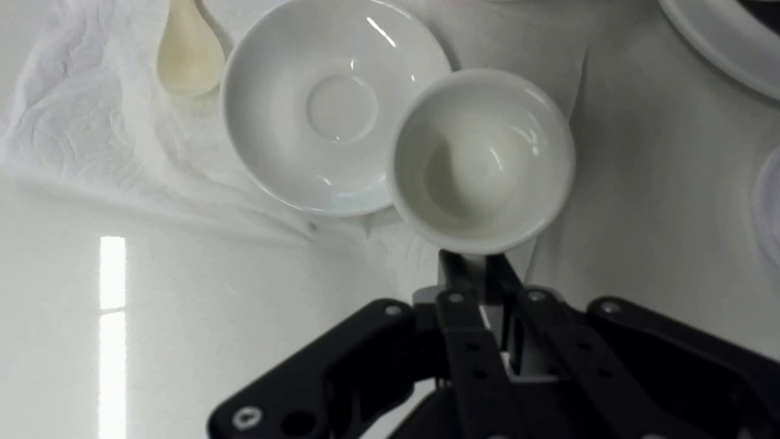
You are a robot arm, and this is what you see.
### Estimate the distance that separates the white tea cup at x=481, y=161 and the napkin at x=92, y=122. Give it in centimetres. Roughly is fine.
20 cm.

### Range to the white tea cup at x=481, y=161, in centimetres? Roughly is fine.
19 cm.

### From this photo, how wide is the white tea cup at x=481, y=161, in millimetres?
64 mm.

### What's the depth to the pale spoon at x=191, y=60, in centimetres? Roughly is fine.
24 cm.

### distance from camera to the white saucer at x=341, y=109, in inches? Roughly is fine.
9 in.

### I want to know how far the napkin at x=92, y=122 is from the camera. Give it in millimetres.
236 mm.

